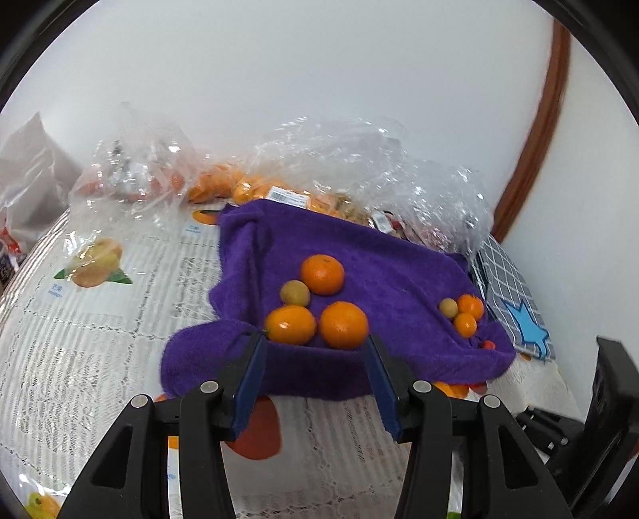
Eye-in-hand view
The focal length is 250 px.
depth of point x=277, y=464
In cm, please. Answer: 11.2cm.
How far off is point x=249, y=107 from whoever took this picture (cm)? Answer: 32.7cm.
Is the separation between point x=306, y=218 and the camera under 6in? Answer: Nope.
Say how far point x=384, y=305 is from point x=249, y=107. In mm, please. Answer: 370mm.
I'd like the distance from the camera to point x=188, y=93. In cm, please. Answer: 28.0cm.
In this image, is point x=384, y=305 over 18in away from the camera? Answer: Nope.
